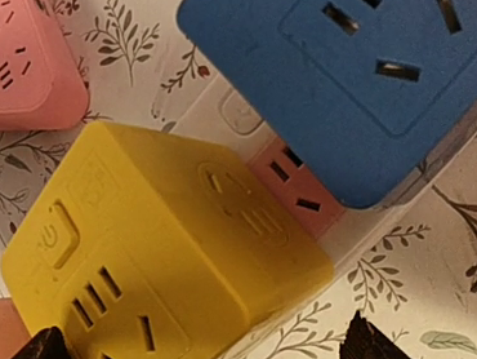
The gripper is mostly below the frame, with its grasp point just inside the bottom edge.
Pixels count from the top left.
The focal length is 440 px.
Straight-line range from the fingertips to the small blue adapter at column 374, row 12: 8 centimetres.
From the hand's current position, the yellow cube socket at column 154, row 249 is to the left.
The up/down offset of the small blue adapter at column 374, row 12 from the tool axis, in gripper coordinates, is 7 centimetres up.
